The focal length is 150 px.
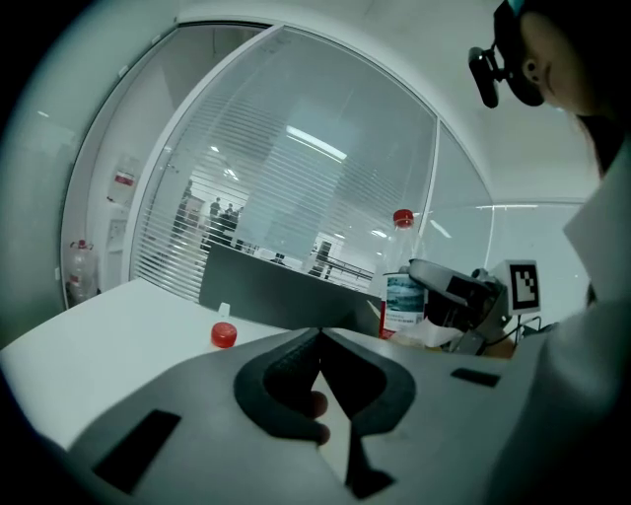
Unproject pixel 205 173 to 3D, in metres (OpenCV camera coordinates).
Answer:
(-0.430, -0.306, 0.450)

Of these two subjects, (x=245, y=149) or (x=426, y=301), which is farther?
(x=245, y=149)

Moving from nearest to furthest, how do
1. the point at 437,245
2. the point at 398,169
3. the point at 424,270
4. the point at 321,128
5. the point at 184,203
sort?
the point at 424,270
the point at 184,203
the point at 321,128
the point at 398,169
the point at 437,245

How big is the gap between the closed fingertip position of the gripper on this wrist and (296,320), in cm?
50.1

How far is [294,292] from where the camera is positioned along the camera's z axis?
536 millimetres

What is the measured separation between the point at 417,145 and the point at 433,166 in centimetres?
16.0

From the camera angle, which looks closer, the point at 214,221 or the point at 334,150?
the point at 214,221

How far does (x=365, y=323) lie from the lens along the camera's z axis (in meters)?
0.65

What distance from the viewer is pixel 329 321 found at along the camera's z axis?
0.59 meters

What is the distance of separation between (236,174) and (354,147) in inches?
20.66

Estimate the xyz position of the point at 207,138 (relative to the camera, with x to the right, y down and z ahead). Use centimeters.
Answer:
(-43.7, -45.3, 42.0)

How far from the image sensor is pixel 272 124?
19.10 inches

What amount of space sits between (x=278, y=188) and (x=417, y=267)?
544 mm

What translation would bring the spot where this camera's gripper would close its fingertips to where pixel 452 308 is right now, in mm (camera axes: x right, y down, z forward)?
(161, 17, 33)

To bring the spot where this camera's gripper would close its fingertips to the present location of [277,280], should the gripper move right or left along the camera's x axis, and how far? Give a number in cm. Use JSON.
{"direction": "left", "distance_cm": 15.1}

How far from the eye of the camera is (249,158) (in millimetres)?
492

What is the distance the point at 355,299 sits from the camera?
614 mm

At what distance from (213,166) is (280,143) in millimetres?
279

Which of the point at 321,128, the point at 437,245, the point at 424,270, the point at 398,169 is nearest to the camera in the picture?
the point at 424,270

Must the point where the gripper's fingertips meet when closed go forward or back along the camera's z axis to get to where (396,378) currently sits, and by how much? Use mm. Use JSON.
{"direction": "back", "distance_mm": 67}

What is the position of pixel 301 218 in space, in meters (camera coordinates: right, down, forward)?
(-0.067, -0.138, 0.588)

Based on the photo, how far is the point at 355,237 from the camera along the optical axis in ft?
2.15

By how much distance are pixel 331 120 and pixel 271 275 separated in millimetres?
718

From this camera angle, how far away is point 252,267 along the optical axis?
19.13 inches

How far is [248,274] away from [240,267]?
0.127ft

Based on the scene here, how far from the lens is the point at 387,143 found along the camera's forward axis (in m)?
0.63

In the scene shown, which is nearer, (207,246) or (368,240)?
(207,246)
